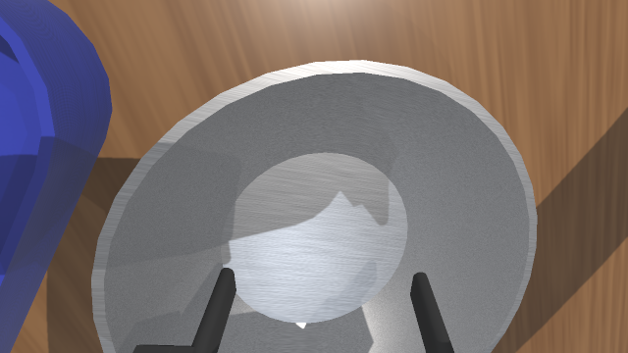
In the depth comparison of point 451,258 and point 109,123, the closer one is point 109,123.
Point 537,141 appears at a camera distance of one hundred fifty-one millimetres.
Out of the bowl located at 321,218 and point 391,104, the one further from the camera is the bowl located at 321,218.
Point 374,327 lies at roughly one hundred fifty-two millimetres from the camera.
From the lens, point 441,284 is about one hundred forty-five millimetres away.
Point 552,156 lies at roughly one hundred fifty-five millimetres from the camera.
